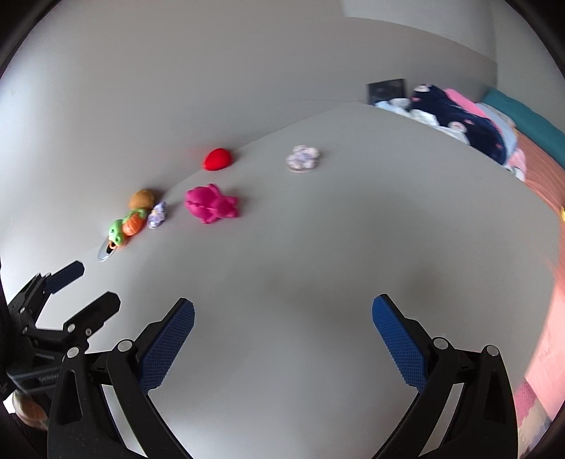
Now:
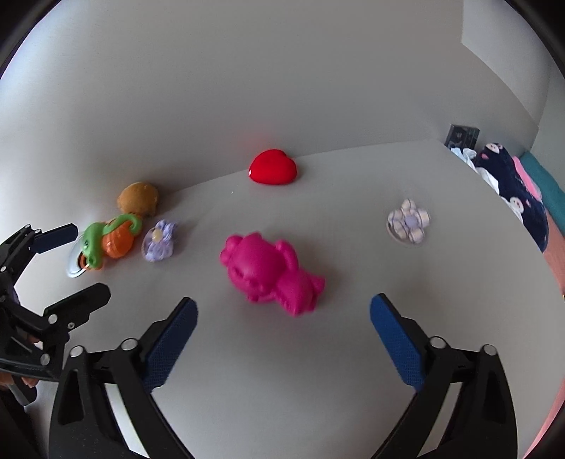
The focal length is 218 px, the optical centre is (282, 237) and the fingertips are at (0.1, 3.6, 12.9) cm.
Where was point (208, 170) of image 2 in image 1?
[181, 172]
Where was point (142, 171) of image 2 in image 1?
[141, 182]
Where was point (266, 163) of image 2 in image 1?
[213, 158]
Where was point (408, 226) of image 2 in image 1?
[300, 160]
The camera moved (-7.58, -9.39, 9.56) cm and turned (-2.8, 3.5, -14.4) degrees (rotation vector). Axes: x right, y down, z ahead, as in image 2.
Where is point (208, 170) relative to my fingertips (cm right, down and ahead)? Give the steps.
Match in image 1: (181, 172)
Lens distortion: too large to triangulate
Depth by eye: about 21.6 cm
Right of the camera: about -8.0 cm
Down from the camera: about -7.2 cm
From the fingertips = (right, down, depth) - fingertips = (-8.0, -7.2, 21.6) - (0.1, 3.6, 12.9) = (-8.1, -10.8, 8.7) cm
If I closed now, would that point be between the fingertips? no
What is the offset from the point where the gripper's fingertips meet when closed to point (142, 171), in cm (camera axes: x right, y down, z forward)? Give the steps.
Match in image 1: (141, 182)
Lens distortion: too large to triangulate
Depth by eye: about 18.1 cm
Right of the camera: about -14.4 cm
Down from the camera: about -6.8 cm
From the fingertips = (right, down, depth) - fingertips = (-14.4, -6.8, 18.1) - (0.1, 3.6, 12.9) = (-14.5, -10.4, 5.2) cm
If I closed now, would that point be between the fingertips? no
